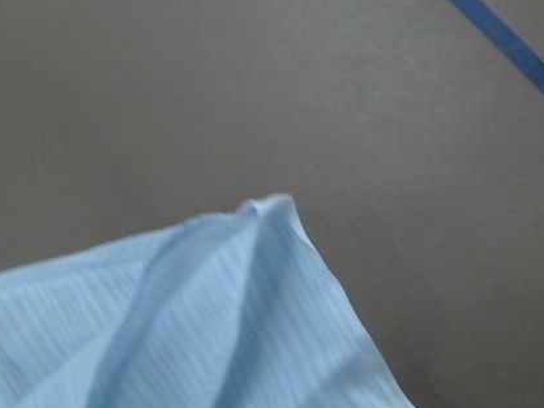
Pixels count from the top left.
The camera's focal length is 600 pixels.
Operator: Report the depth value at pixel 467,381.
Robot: Pixel 467,381 is at a depth of 22 cm.
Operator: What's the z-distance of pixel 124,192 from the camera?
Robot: The z-distance from the camera to pixel 124,192 is 30 cm.
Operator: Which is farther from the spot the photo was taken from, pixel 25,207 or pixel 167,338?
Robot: Of pixel 25,207 and pixel 167,338, the one with the larger depth is pixel 25,207.
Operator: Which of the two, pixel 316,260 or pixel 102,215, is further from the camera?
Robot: From the camera's viewpoint, the farther of pixel 316,260 and pixel 102,215 is pixel 102,215.
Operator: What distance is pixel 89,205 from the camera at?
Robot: Pixel 89,205 has a depth from the camera of 30 cm.
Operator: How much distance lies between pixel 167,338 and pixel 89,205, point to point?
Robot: The actual distance between pixel 167,338 and pixel 89,205 is close to 8 cm.
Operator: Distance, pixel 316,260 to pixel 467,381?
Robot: The Euclidean distance from pixel 316,260 to pixel 467,381 measures 8 cm.
